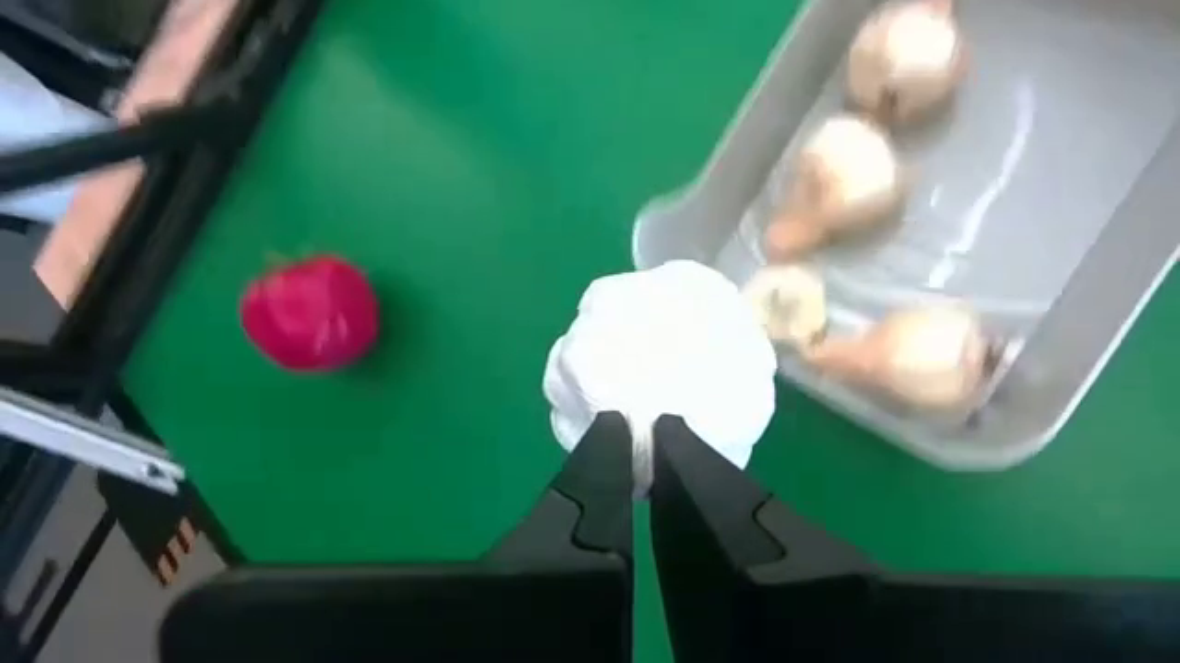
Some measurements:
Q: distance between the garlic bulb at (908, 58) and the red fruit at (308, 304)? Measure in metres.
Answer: ~0.291 m
